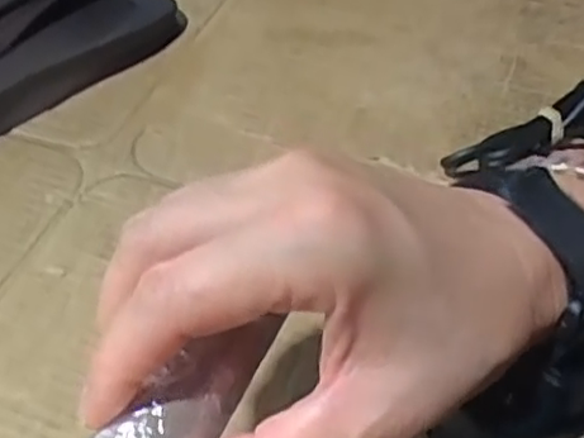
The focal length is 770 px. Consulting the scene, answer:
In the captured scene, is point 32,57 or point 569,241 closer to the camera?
point 569,241

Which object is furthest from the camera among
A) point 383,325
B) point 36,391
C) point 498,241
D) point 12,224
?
point 12,224

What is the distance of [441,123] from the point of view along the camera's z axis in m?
0.426

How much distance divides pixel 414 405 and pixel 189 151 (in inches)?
9.59

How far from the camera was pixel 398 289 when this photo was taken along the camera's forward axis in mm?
190

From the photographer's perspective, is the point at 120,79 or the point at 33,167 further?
the point at 120,79

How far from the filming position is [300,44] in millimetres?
479

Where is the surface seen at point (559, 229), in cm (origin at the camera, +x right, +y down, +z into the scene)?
(7.8, 0.3, 22.9)

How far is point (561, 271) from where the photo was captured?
0.741 ft

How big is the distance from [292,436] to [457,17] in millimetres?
375

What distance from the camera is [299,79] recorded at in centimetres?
45.6

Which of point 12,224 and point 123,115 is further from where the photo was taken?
point 123,115

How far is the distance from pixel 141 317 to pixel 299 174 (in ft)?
0.173

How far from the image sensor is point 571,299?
0.745ft

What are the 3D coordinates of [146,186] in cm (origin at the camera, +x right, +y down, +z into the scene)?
(-7.5, -1.7, 39.4)

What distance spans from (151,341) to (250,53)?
0.309 metres

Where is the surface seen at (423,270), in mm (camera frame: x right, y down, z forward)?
(33, 13, 194)

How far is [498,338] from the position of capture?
0.686 feet

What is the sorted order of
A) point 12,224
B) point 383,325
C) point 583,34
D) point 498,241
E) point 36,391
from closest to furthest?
point 383,325, point 498,241, point 36,391, point 12,224, point 583,34

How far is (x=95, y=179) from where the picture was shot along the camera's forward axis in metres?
0.396

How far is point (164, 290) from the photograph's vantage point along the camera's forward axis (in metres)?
0.182

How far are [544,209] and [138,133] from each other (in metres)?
0.254
